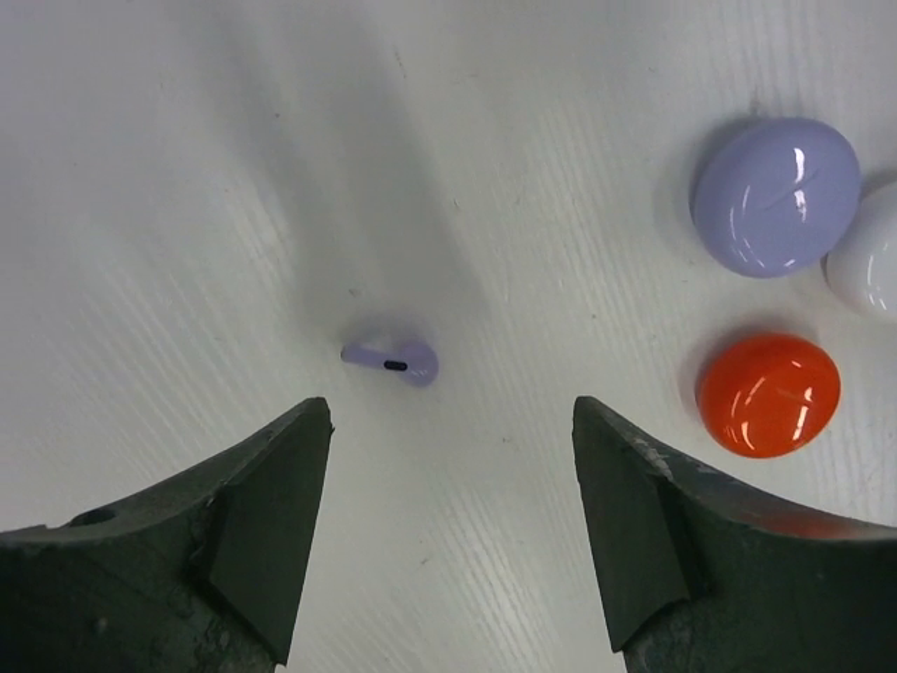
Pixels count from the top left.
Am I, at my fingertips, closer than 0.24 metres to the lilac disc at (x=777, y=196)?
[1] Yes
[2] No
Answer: 1
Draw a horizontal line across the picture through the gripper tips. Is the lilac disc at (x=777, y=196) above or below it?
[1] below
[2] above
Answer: 2
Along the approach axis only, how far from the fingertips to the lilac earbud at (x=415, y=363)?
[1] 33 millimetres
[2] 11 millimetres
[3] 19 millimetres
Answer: 1
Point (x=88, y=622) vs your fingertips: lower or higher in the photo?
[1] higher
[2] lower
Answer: 2
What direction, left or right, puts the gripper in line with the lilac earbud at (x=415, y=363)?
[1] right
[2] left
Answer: 2
